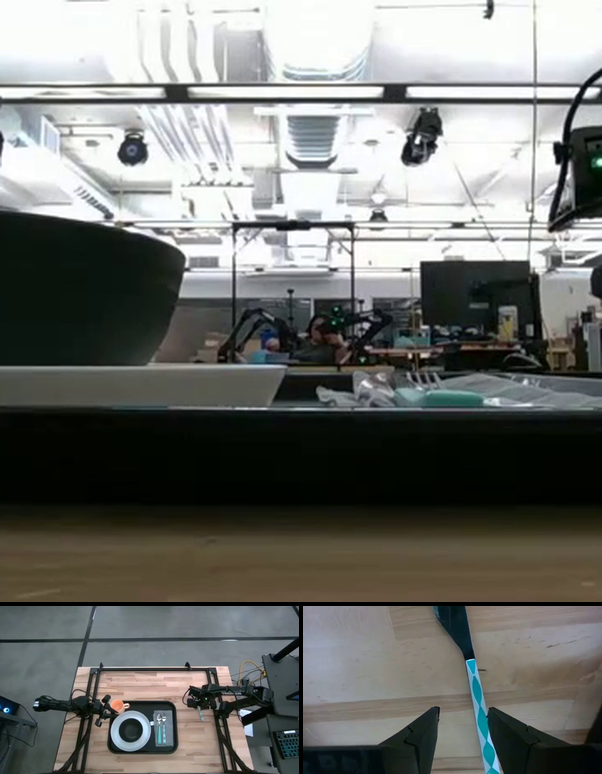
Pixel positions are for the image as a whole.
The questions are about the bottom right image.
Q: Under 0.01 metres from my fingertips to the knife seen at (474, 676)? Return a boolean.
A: false
